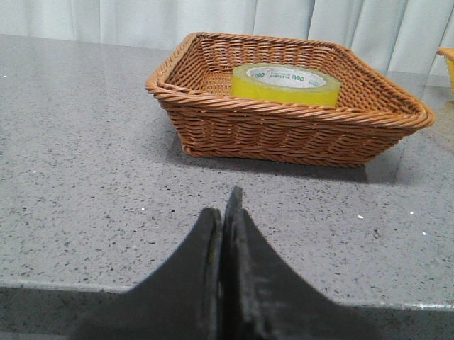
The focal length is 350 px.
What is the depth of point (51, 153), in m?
0.303
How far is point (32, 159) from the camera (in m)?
0.292
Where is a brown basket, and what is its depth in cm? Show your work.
Pixel: (284, 131)
Edge pixels: (147, 90), (431, 110)
Size in pixels = sqrt((431 - 147)^2 + (110 - 90)^2) = 285 px
Real size ≈ 23.2 cm
Depth = focal length * real size / size in pixels = 350 * 23.2 / 285 = 28.5 cm
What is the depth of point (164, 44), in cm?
74.1
